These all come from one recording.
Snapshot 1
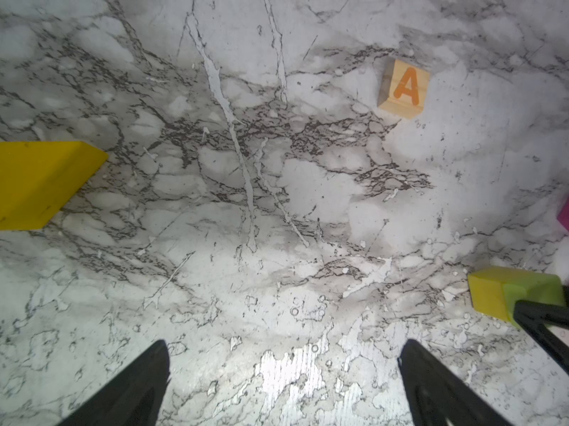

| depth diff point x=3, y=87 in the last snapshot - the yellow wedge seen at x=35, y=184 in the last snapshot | 23 mm |
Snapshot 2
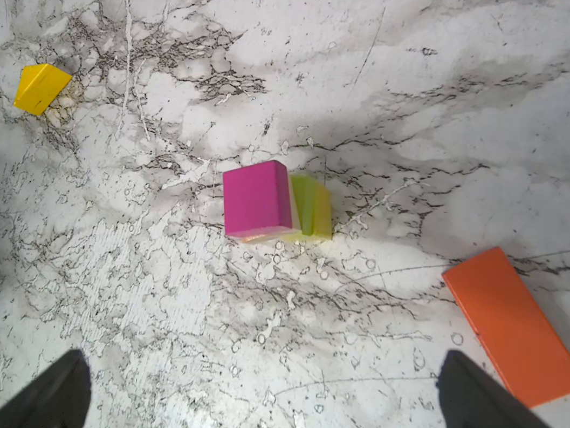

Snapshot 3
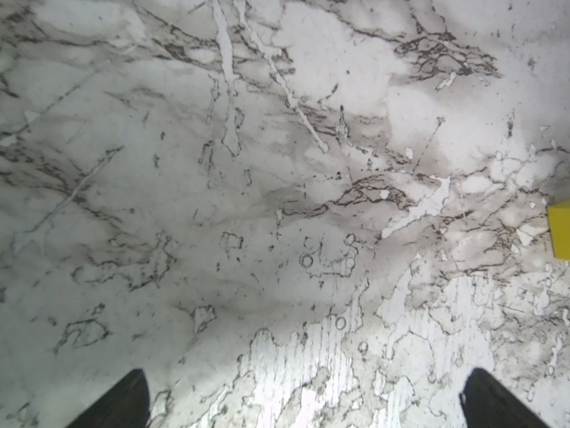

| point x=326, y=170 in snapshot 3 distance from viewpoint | 143 mm |
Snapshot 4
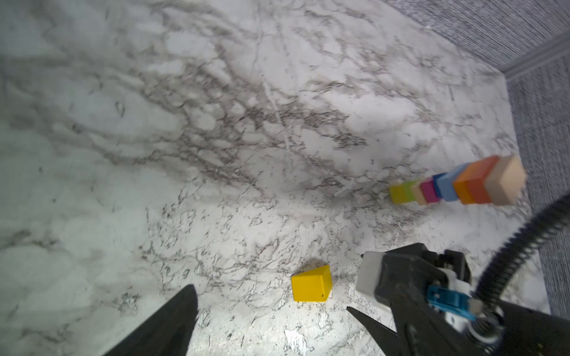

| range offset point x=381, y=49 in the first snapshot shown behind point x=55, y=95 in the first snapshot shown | 44 mm |
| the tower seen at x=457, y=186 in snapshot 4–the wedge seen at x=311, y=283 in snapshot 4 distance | 207 mm |
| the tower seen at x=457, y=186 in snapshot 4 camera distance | 240 mm |
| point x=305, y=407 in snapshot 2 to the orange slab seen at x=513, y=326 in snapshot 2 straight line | 118 mm |
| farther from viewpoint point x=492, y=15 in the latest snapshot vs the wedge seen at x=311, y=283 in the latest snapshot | Point x=492, y=15 in the latest snapshot |
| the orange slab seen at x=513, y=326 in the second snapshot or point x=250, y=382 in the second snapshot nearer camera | The orange slab seen at x=513, y=326 in the second snapshot |
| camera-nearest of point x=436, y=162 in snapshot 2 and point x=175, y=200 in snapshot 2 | Point x=436, y=162 in snapshot 2 |
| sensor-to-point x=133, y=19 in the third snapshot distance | 121 mm |
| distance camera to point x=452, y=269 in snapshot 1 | 200 mm |
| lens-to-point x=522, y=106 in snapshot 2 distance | 197 mm |
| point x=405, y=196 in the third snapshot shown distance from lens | 154 mm |
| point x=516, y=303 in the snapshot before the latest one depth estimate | 175 mm |
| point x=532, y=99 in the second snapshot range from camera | 196 mm |
